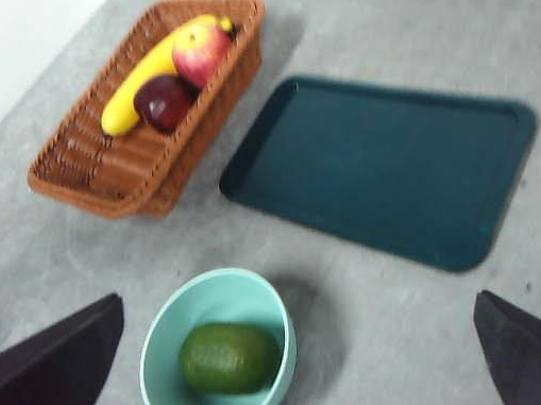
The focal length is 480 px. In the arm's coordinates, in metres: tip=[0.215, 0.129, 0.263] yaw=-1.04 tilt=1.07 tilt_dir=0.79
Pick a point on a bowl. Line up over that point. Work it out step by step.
Bowl: at (168, 348)
Going straight down, the gripper lands: below the picture
Gap right in the picture ~ -0.193 m
Gap up in the picture ~ 0.074 m
Picture right, in the arm's axes = (cos(yaw), sin(yaw)) = (cos(-1.04), sin(-1.04)) = (0.506, -0.862)
Picture up, in the arm's axes = (-sin(yaw), cos(yaw)) = (0.862, 0.506)
Move = gap right * picture right + gap up * picture up = -0.193 * (0.506, -0.862) + 0.074 * (0.862, 0.506) = (-0.034, 0.204) m
Goal = tip + move = (0.215, 0.129) + (-0.034, 0.204) = (0.181, 0.333) m
Distance to move = sqrt((-0.034)**2 + 0.204**2) = 0.207 m
Lined up before the move (within 0.02 m)? 0.207 >= 0.02, so no
